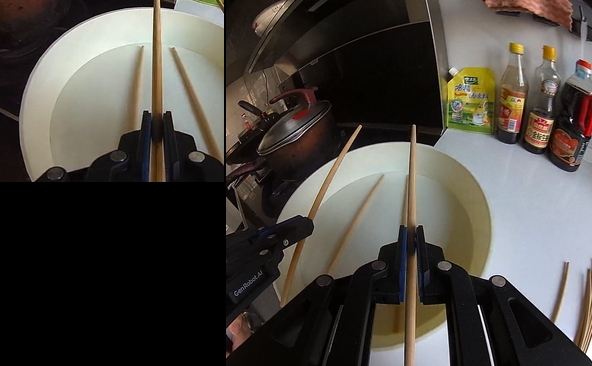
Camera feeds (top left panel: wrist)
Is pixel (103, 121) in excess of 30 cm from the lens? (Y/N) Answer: N
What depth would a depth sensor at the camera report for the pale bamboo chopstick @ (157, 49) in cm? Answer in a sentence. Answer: That's 15.2 cm.
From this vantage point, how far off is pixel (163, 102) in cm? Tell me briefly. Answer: 23.7 cm or so.
